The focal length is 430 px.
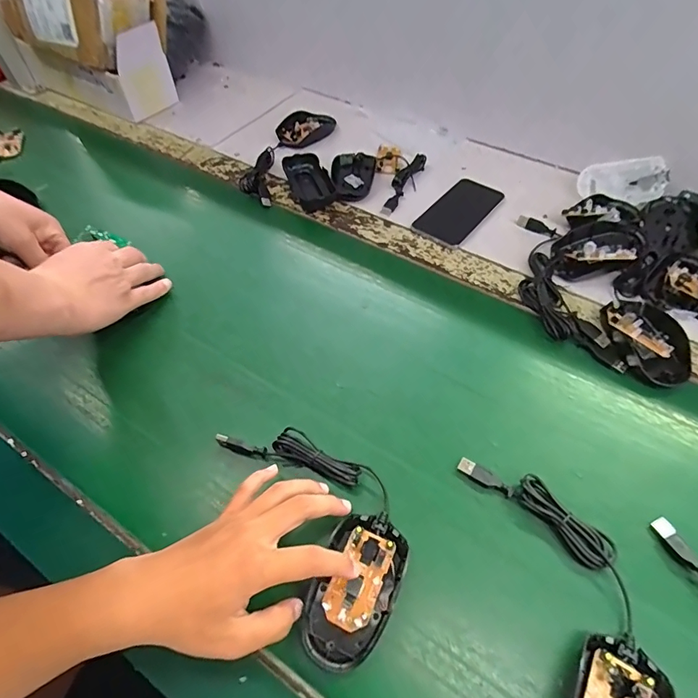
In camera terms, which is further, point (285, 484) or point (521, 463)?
point (521, 463)

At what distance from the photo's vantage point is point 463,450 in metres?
0.393

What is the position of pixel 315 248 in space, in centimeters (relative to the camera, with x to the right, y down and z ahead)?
(-4.2, -12.6, 54.4)

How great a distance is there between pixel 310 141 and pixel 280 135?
54mm

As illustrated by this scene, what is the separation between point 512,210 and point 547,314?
0.209 metres

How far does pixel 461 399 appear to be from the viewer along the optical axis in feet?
1.372

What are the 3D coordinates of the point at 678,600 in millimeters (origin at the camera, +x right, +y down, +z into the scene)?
(248, 189, 326)

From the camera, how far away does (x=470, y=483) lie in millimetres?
378

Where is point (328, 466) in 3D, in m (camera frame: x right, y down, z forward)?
(-0.018, 0.102, 0.375)

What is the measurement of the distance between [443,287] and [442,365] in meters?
0.111

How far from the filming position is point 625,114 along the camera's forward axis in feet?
2.284

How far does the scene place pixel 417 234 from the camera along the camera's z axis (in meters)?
0.555

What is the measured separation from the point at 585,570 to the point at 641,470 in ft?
0.357

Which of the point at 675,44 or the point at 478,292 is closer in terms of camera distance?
the point at 478,292

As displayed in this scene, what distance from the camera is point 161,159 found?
0.673m

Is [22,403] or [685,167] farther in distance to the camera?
[685,167]

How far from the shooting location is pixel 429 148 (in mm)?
677

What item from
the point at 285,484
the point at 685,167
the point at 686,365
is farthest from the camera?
the point at 685,167

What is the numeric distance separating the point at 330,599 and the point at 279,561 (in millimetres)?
67

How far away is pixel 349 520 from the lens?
1.143 ft

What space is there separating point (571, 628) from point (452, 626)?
0.087 metres

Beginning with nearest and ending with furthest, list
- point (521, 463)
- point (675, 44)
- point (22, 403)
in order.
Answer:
point (521, 463) < point (22, 403) < point (675, 44)

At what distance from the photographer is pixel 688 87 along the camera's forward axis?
659mm
